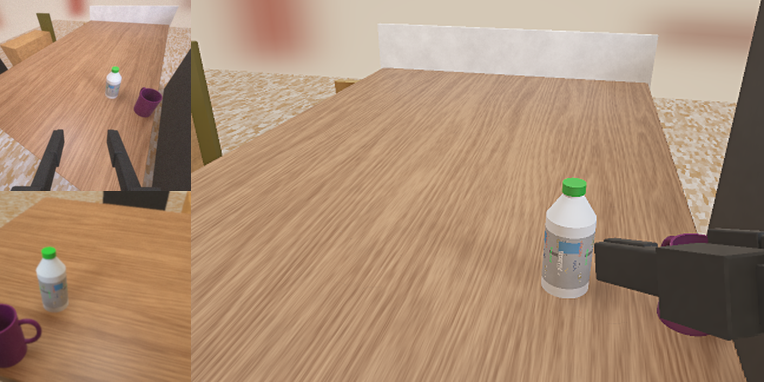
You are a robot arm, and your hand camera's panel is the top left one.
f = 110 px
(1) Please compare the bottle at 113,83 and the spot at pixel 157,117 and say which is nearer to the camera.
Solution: the bottle at 113,83
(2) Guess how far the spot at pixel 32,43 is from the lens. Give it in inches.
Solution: 72.1 inches
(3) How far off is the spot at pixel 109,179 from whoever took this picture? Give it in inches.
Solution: 13.0 inches
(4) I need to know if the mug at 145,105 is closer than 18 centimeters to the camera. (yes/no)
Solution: no
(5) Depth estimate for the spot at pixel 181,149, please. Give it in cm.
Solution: 81.1 centimeters
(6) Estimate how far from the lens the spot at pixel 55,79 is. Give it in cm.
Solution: 65.0 centimeters
